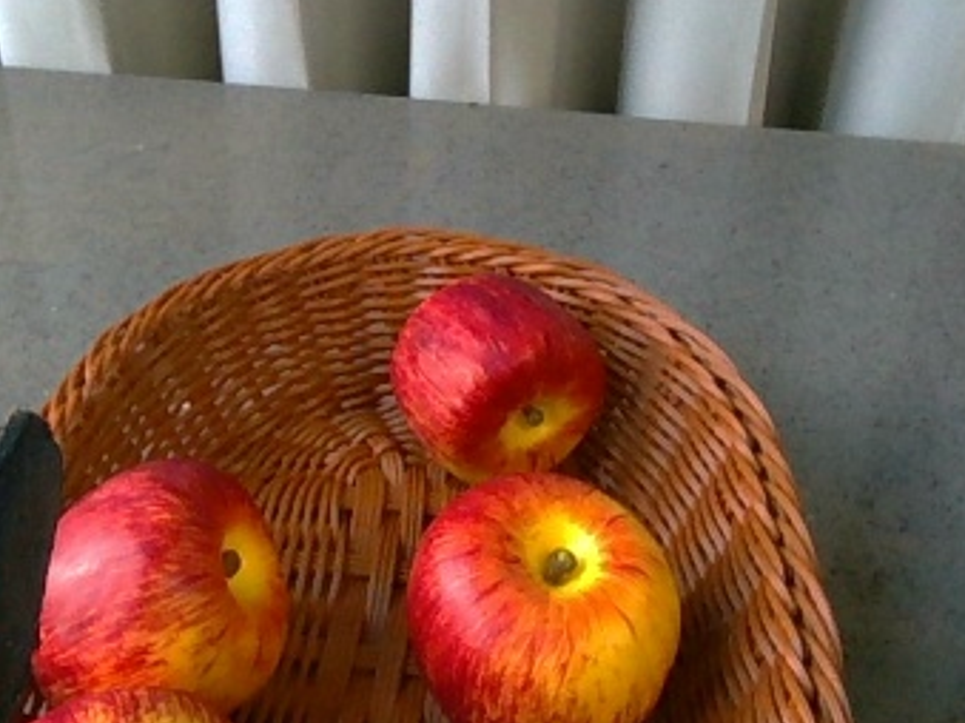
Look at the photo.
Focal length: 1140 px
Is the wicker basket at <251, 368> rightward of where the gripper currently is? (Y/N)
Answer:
N
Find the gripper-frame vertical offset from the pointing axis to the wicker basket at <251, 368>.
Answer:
down by 19.5 cm
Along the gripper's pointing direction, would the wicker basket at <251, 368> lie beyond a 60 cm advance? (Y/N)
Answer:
N
